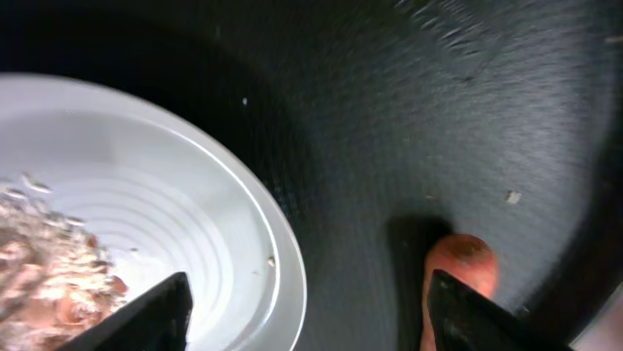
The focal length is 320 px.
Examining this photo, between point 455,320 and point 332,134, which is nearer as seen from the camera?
point 455,320

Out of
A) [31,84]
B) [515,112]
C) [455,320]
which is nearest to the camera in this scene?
[455,320]

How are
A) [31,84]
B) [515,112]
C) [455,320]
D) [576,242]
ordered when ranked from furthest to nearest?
[576,242], [515,112], [31,84], [455,320]

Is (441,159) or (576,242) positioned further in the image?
(576,242)

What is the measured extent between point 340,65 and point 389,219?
0.08m

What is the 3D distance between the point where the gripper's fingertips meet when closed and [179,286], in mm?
38

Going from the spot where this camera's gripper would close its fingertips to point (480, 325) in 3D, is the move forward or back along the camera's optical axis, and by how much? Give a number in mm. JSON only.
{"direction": "back", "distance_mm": 26}

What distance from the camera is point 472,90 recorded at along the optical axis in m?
0.14

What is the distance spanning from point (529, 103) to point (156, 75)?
159mm

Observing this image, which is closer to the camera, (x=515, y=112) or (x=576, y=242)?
(x=515, y=112)

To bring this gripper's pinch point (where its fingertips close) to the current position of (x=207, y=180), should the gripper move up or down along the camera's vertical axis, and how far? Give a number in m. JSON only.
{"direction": "up", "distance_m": 0.032}

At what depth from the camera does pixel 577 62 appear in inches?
5.24

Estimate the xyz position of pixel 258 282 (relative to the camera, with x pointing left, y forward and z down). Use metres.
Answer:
(0.028, 0.164, 0.055)

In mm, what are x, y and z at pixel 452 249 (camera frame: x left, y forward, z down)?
(-63, 143, 33)

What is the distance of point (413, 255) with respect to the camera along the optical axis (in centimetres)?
16.5

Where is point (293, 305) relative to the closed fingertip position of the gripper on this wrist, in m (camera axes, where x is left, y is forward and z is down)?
(0.010, 0.076, 0.036)

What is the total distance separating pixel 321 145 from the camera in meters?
0.14

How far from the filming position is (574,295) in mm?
172

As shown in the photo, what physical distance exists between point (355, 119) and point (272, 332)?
128mm

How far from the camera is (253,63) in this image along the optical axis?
0.412 ft

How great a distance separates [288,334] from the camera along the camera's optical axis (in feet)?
0.59

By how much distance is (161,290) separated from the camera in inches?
3.14

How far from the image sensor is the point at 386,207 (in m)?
0.15

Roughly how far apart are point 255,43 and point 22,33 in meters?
0.09

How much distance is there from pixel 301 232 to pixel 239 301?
5.3 cm

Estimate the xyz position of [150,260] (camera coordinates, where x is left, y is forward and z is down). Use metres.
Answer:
(0.079, 0.153, 0.041)

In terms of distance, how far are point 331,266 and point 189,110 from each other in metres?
0.10
